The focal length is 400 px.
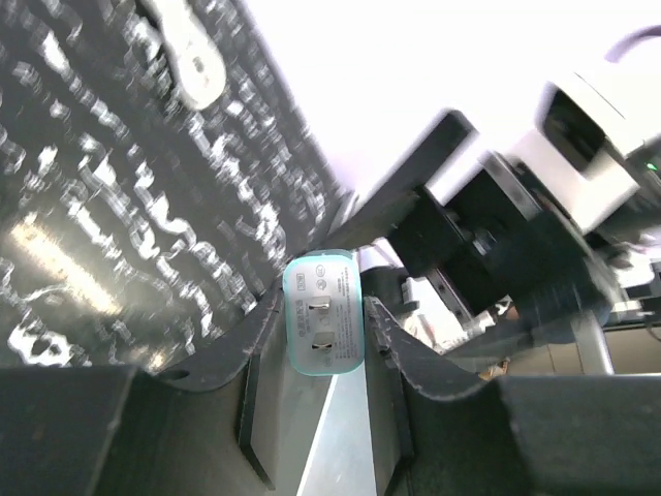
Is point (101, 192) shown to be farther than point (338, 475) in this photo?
No

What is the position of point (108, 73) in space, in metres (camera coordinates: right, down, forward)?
(-0.219, -0.174, 0.390)

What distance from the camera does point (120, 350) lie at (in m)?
0.34

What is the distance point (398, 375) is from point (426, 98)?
719 mm

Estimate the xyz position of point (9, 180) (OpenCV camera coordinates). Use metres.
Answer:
(-0.239, -0.053, 0.295)

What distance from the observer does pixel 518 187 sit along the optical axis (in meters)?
0.22

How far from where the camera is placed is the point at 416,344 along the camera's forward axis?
95 mm

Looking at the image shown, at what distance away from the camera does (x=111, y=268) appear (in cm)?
35.0

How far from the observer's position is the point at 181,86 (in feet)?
1.49

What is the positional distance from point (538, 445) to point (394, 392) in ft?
0.14

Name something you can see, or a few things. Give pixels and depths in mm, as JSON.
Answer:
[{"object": "plug", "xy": [323, 329], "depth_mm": 136}]

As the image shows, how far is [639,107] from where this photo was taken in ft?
0.55

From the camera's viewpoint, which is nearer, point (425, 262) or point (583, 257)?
point (583, 257)

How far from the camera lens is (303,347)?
136 mm

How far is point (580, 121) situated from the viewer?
0.18 metres

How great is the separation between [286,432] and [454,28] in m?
0.65

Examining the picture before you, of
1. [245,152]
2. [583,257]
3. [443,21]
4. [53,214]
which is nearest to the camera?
[583,257]

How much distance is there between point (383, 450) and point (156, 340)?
0.34 meters
